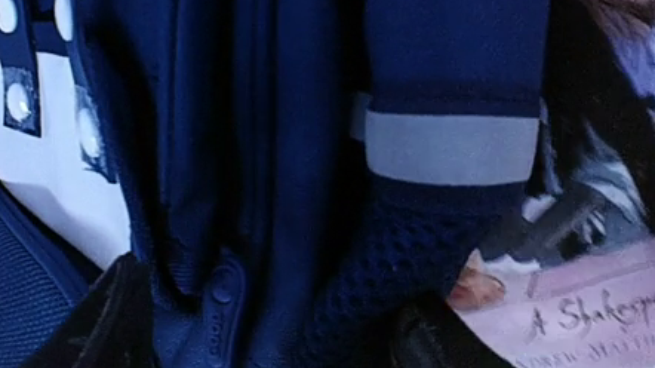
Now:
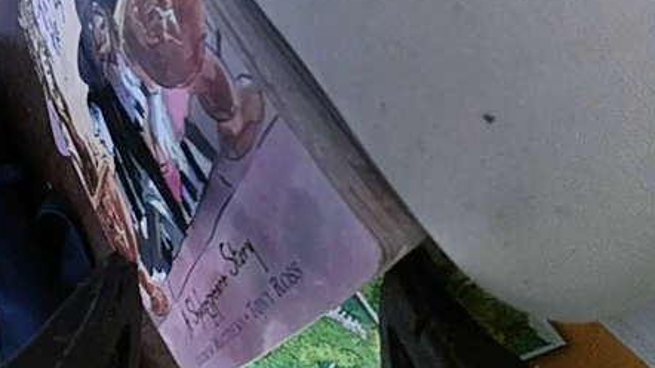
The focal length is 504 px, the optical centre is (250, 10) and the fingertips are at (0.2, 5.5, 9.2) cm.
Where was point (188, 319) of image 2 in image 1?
[546, 321]
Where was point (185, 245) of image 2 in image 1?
[643, 244]
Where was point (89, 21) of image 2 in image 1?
out of view
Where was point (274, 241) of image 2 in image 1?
out of view
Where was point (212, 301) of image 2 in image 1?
[643, 308]
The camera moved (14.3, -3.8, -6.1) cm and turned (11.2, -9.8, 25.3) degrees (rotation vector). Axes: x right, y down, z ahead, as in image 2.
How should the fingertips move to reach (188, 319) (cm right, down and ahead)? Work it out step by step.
Match in image 1: (546, 321)
Lens distortion: too large to triangulate
Estimated depth ≈ 12.7 cm
Right of the camera ≈ -1.8 cm
Down from the camera ≈ 9.0 cm
From the fingertips = (right, down, depth) − fingertips = (-1.8, 9.0, 12.7) − (0.2, 5.5, 9.2) = (-2.0, 3.5, 3.5) cm
Between the fingers? no
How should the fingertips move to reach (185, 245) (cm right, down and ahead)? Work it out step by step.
Match in image 1: (643, 244)
Lens distortion: too large to triangulate
Estimated depth ≈ 11.8 cm
Right of the camera ≈ -1.6 cm
Down from the camera ≈ 6.0 cm
From the fingertips = (right, down, depth) − fingertips = (-1.6, 6.0, 11.8) − (0.2, 5.5, 9.2) = (-1.8, 0.5, 2.6) cm
Between the fingers? no
